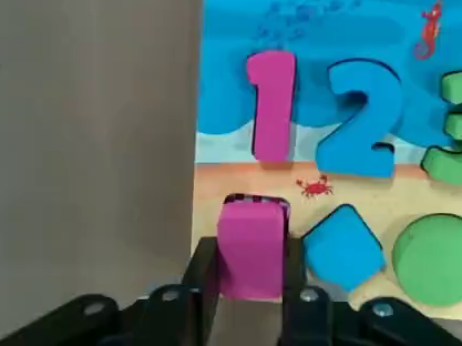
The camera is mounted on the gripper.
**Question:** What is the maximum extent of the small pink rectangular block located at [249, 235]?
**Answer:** 4 centimeters

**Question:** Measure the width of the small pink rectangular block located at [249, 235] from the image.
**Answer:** 2 centimeters

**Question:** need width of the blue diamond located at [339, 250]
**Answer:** 3 centimeters

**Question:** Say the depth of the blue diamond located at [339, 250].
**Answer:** 15 centimeters

